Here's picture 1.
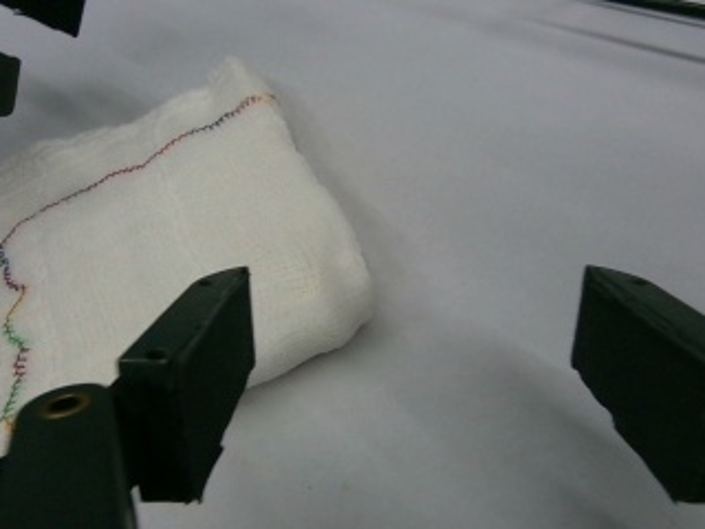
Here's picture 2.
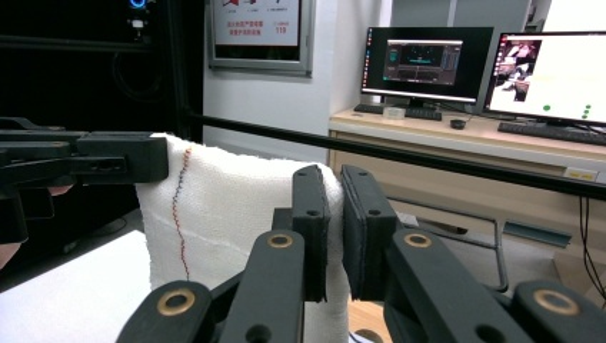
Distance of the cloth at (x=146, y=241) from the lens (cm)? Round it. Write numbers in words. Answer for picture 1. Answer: Sixteen centimetres.
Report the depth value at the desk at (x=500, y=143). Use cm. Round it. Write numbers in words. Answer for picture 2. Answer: One hundred eighteen centimetres.
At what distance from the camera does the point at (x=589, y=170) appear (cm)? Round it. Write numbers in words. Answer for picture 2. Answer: One hundred six centimetres.
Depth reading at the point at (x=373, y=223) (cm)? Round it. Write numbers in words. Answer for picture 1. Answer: Sixteen centimetres.
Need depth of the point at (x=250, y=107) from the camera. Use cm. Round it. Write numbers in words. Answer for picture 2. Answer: One hundred sixty-eight centimetres.
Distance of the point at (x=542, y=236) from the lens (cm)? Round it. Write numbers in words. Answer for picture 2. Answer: One hundred twenty-one centimetres.
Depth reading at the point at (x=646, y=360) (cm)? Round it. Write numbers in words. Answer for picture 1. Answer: Seven centimetres.
